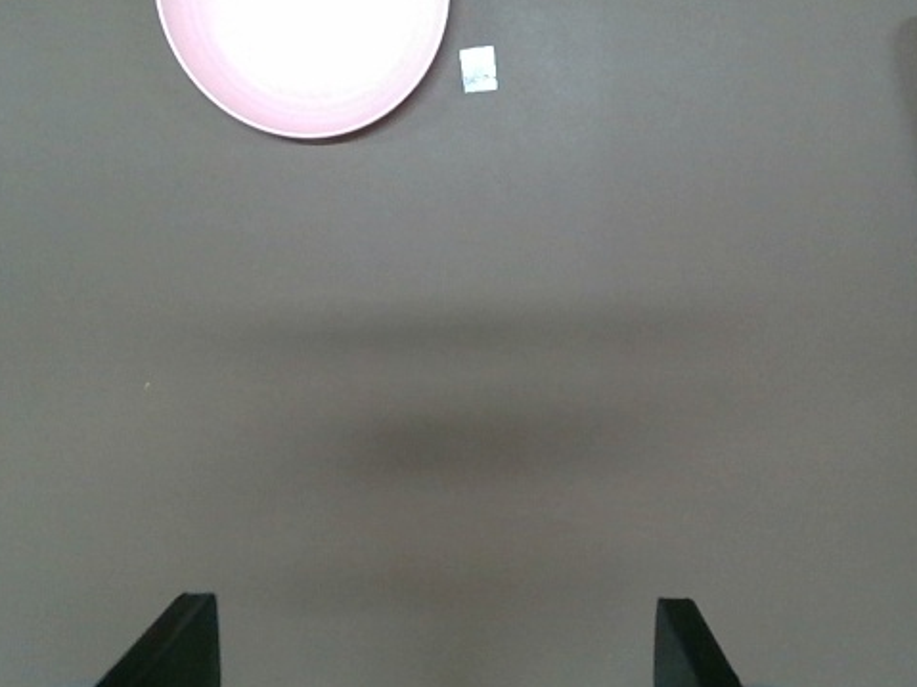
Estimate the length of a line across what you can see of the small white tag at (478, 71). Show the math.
Real span ≈ 3.2 cm
Endpoints: (475, 46), (481, 92)
Apparent span = √((481 - 475)² + (92 - 46)²) = 46 px
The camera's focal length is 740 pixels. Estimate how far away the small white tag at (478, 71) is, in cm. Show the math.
Depth = focal length · real span / apparent span = 740 · 3.2 / 46 = 51.5 cm
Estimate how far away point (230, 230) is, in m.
0.55
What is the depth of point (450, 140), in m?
0.54
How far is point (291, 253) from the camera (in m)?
0.56
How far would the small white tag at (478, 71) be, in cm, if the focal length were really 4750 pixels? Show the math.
Depth = focal length · real span / apparent span = 4750 · 3.2 / 46 = 330.4 cm
